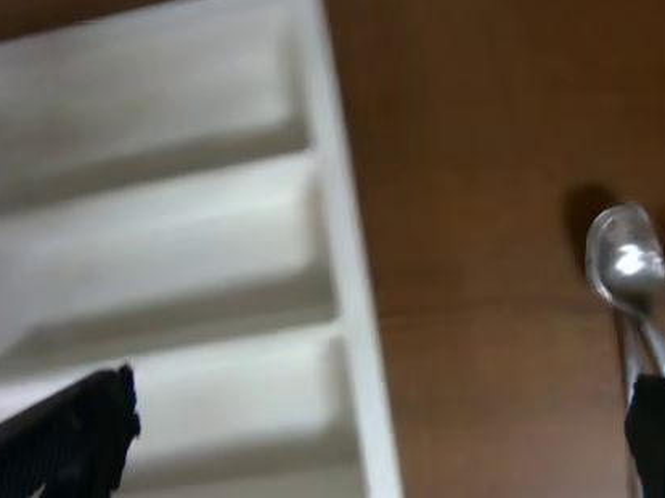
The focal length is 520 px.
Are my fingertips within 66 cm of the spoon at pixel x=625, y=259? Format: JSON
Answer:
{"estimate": true}
